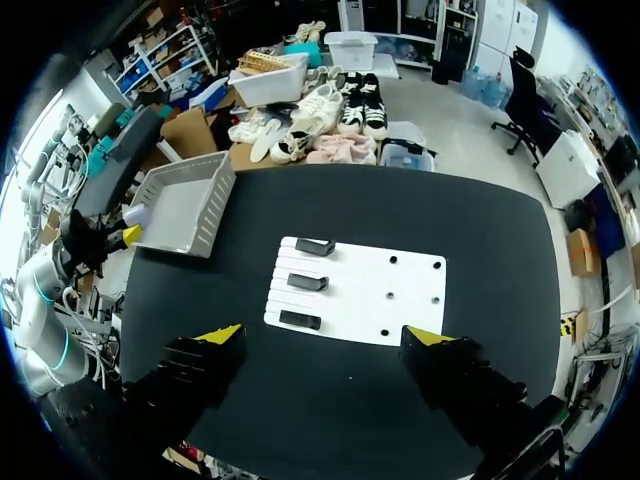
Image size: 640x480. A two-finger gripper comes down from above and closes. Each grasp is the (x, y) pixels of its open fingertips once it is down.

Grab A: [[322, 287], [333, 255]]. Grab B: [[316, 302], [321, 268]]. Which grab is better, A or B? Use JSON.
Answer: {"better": "B", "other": "finger_hits_object"}

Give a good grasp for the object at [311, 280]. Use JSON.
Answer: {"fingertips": [[308, 296], [312, 272]]}

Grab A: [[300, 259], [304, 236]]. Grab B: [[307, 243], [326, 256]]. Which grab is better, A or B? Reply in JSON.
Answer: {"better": "A", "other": "too_narrow"}

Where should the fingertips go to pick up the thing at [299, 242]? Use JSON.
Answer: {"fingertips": [[314, 261], [319, 238]]}

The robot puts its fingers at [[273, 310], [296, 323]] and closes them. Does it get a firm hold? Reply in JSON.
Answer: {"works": false, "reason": "finger_hits_object"}

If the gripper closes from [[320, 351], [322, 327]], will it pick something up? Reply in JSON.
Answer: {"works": false, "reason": "finger_hits_object"}

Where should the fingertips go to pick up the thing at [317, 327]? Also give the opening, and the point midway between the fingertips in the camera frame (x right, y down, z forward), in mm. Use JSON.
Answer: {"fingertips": [[300, 332], [305, 307]], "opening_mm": 42, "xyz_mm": [-34, 110, 324]}

